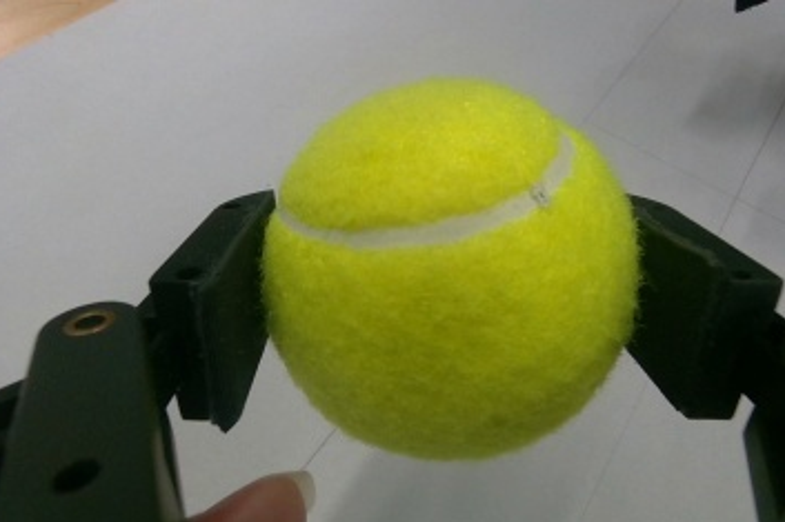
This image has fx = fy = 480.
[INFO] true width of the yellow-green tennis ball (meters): 0.07
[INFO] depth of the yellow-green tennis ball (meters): 0.07
